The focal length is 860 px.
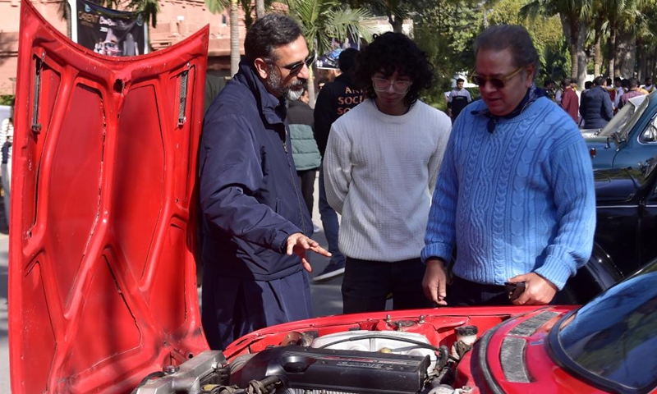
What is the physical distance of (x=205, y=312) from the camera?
152 inches

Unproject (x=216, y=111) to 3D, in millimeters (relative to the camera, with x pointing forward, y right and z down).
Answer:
(3475, -454, -347)

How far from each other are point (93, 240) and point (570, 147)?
68.6 inches

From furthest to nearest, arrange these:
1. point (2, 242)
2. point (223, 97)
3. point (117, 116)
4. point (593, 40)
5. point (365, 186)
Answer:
1. point (593, 40)
2. point (2, 242)
3. point (365, 186)
4. point (223, 97)
5. point (117, 116)

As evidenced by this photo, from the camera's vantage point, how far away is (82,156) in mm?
2746

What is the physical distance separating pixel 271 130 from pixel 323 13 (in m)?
19.3

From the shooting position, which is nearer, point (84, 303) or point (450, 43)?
point (84, 303)

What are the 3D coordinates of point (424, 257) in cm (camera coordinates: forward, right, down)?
(361, 41, 25)

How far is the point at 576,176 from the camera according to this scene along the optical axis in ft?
10.3

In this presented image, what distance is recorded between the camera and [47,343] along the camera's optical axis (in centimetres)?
255

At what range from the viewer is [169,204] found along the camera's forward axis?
330cm

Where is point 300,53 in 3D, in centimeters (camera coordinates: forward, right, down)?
(359, -12, -60)

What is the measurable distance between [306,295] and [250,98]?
918mm

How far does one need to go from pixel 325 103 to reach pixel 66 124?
488 centimetres

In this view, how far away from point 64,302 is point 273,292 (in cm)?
112

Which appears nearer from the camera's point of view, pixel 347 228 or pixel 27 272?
pixel 27 272

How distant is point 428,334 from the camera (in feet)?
10.3

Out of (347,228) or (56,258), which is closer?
(56,258)

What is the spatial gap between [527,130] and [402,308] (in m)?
1.31

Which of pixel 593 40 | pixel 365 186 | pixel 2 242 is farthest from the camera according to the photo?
pixel 593 40

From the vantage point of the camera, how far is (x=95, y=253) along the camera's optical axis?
2871 mm

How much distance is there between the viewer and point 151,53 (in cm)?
306

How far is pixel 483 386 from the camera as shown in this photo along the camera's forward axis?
236 cm
